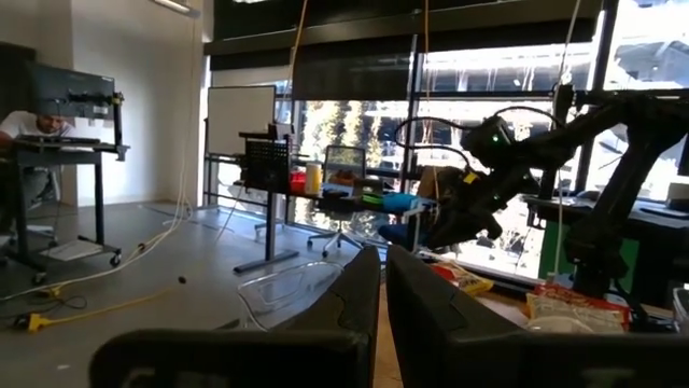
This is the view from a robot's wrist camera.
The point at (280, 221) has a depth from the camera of 15.2 ft.
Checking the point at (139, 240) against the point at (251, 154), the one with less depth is the point at (251, 154).
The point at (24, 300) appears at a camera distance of 7.5 ft.
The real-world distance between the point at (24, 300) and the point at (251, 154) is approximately 5.9 ft.
